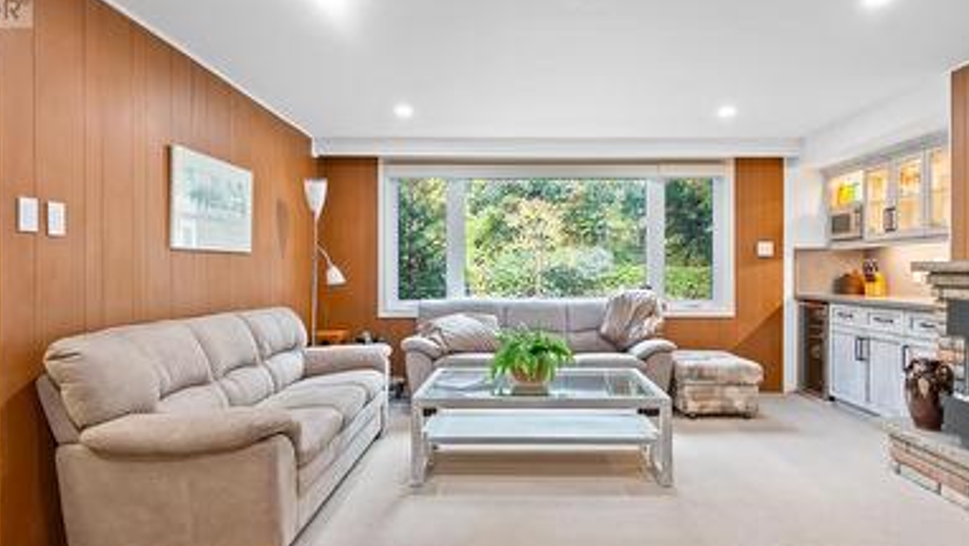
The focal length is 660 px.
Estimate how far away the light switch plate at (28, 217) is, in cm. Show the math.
Endpoints: (28, 196), (28, 233)
Real size ≈ 14.0 cm
Size in the image = 233 - 196 = 37 px
Distance from the camera = focal length · real size / size in the image = 660 · 14.0 / 37 = 249.7 cm
